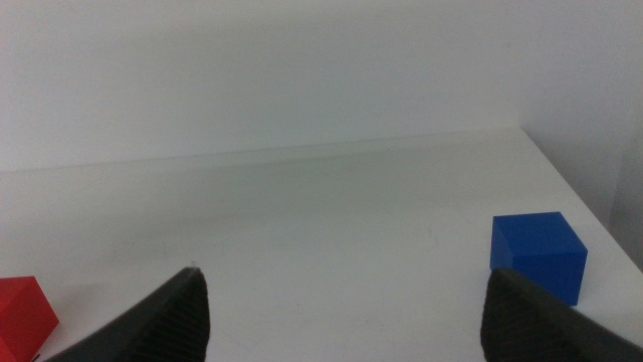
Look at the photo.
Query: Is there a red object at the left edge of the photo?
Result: Yes, a red object is partly visible at the left edge.
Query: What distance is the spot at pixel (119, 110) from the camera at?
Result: In this image, the depth of the spot at pixel (119, 110) is roughly 64.5 cm.
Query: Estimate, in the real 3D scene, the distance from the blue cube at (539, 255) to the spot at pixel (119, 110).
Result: distance from the blue cube at (539, 255) to the spot at pixel (119, 110) is roughly 56.9 cm
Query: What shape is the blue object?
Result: The blue object is a cube.
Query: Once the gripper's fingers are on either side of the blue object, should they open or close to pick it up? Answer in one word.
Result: Close
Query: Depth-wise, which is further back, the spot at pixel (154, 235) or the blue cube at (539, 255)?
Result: Of the spot at pixel (154, 235) and the blue cube at (539, 255), the one with the larger depth is the spot at pixel (154, 235).
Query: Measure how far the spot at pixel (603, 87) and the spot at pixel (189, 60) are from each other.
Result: The segment joining the spot at pixel (603, 87) and the spot at pixel (189, 60) has a length of 54.8 cm.
